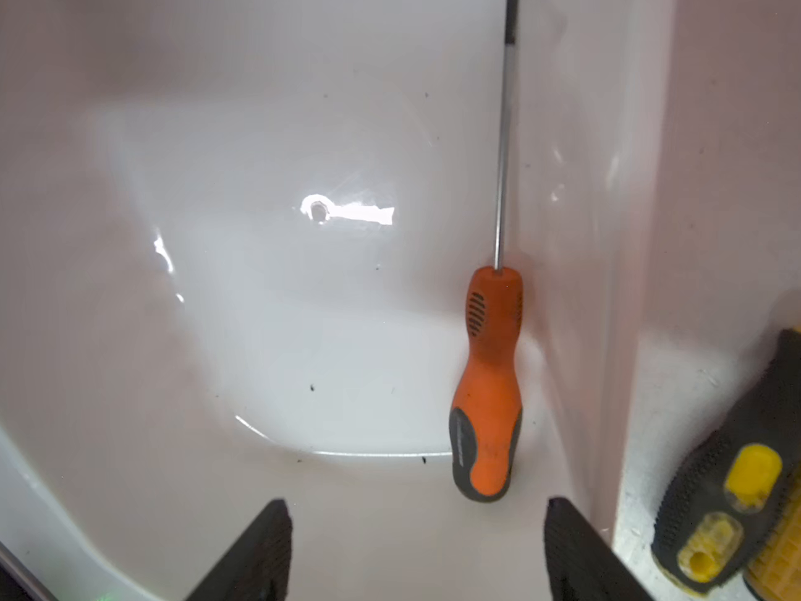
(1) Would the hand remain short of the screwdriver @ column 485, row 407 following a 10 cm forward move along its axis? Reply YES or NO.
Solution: NO.
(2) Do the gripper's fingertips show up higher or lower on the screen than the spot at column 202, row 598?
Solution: Higher.
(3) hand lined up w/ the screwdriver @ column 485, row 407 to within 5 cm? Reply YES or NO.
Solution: YES.
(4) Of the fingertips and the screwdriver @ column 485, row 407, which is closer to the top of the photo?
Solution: The screwdriver @ column 485, row 407.
